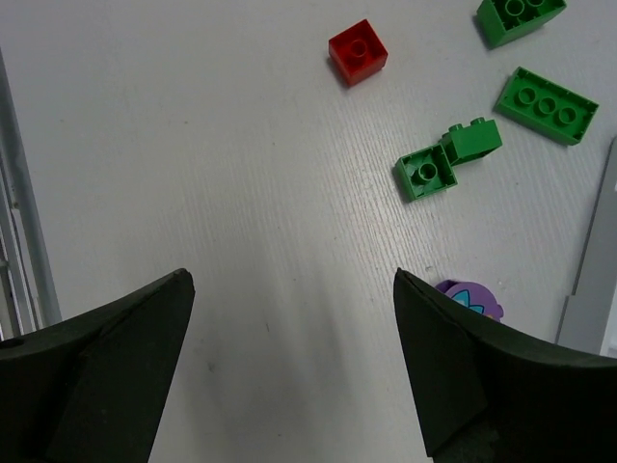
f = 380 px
The spot at pixel (469, 87) is how far from the camera? 28.7 cm
How far do you reckon the spot at pixel (577, 197) is from the spot at pixel (469, 87)? 11.6 cm
Check: the spot at pixel (455, 263) nearer than 20 cm to camera? No
what depth is the spot at pixel (326, 227) at 28.7 cm
